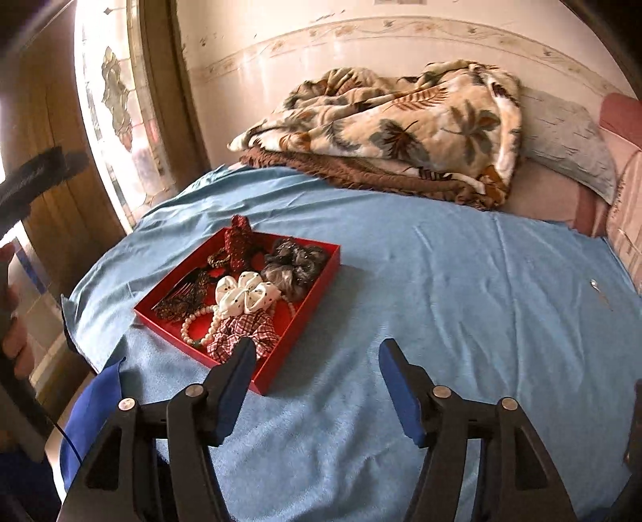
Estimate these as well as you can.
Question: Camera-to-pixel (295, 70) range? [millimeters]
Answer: ~742 mm

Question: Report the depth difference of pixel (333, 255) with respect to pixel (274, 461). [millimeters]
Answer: ~170 mm

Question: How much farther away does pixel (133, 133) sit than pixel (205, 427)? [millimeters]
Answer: ~676 mm

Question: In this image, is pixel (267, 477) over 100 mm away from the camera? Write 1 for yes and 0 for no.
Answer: 1

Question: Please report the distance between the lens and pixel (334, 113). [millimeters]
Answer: ~571 mm

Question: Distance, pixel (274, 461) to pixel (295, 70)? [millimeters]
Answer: ~1157 mm

